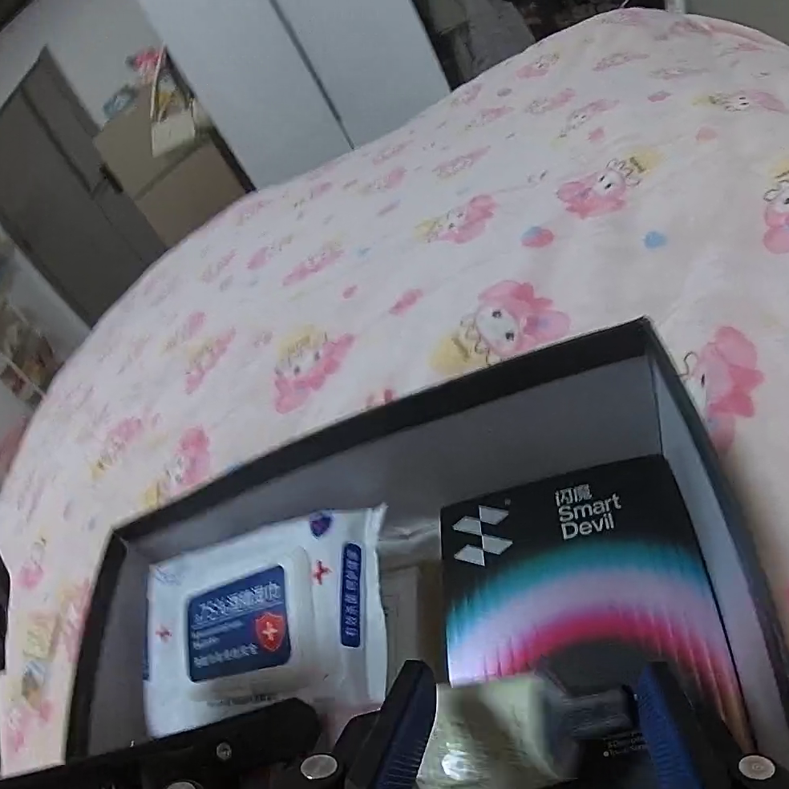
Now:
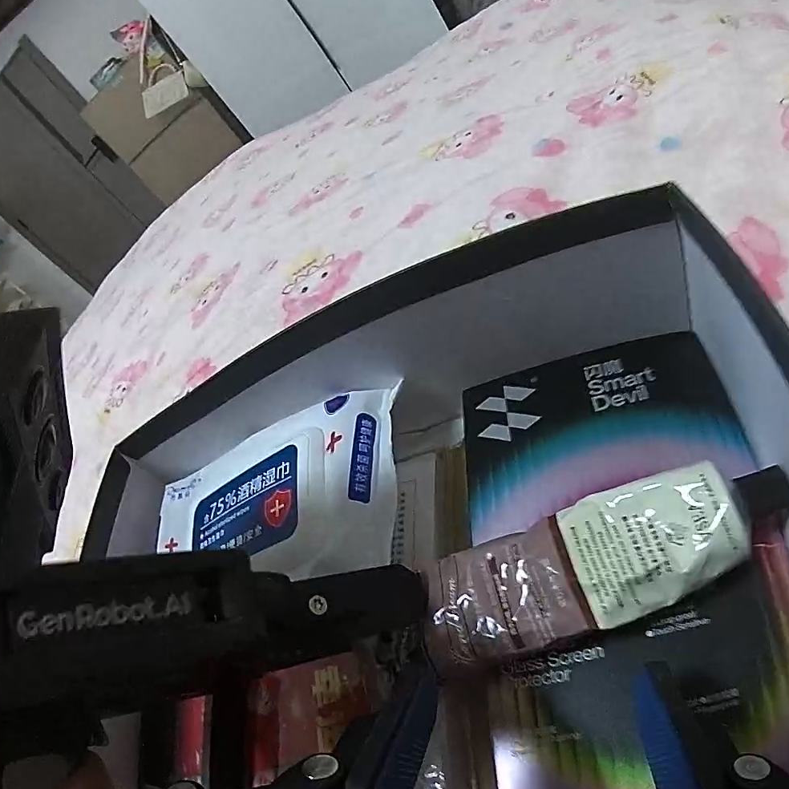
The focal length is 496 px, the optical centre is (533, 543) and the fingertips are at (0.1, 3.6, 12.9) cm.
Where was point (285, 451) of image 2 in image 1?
[272, 570]
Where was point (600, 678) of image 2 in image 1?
out of view
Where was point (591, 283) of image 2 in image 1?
[565, 415]
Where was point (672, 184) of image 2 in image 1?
[645, 319]
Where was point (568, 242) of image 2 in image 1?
[545, 378]
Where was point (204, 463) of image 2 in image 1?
[191, 548]
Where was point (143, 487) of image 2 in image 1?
[133, 568]
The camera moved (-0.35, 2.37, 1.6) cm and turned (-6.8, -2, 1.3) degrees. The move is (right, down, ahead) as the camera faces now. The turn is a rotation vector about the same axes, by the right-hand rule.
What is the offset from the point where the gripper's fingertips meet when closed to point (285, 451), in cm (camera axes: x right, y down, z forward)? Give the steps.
Same point in image 1: (272, 570)
Lens distortion: too large to triangulate
Depth ≈ 18.9 cm
Right of the camera ≈ -10.5 cm
Down from the camera ≈ -3.9 cm
From the fingertips = (right, down, depth) - fingertips = (-10.5, -3.9, 18.9) - (0.1, 3.6, 12.9) = (-10.6, -7.5, 6.0) cm
Between the fingers? no
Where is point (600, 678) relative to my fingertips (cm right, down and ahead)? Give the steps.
Same point in image 1: out of view, so can't triangulate
Depth ≈ 14.2 cm
Right of the camera ≈ 2.0 cm
Down from the camera ≈ 4.0 cm
From the fingertips = (right, down, depth) - fingertips = (2.0, 4.0, 14.2) - (0.1, 3.6, 12.9) = (1.9, 0.4, 1.3) cm
Between the fingers? maybe
